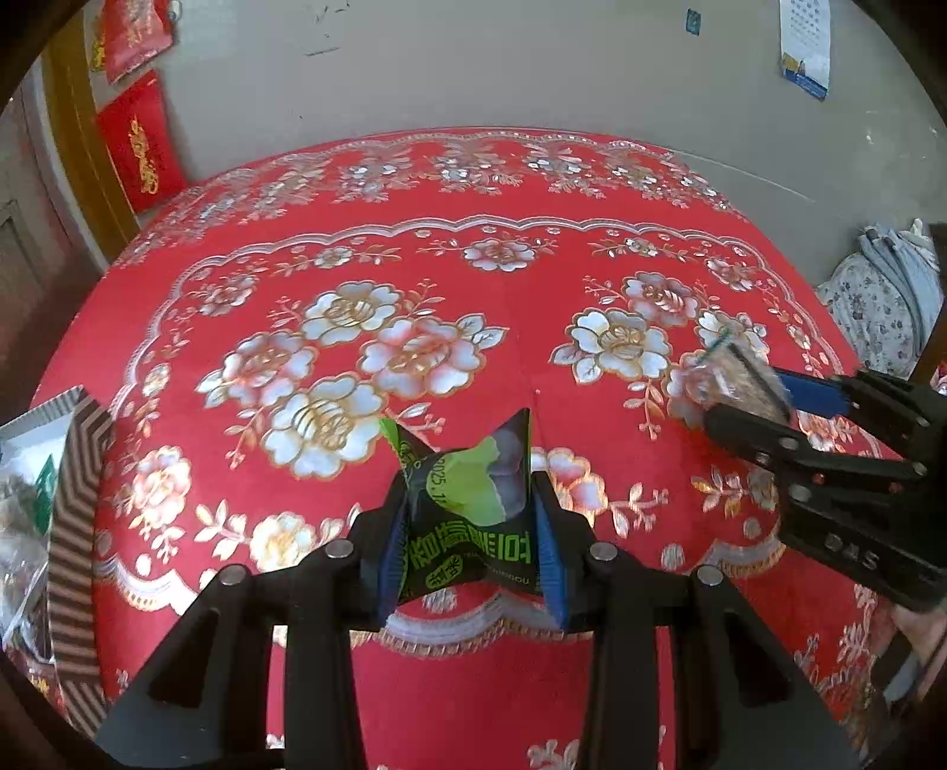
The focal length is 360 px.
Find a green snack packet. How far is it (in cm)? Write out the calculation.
Position in the image: (472, 522)
Edge pixels: (407, 509), (528, 501)
Apparent span = sqrt((528 - 407)^2 + (509 - 501)^2) = 121 px
Actual span ≈ 3.4 cm
Distance from the camera = focal length * actual span / apparent span = 360 * 3.4 / 121 = 10.1 cm
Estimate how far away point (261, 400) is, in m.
0.168
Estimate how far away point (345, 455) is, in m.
0.153
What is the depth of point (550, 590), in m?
0.078
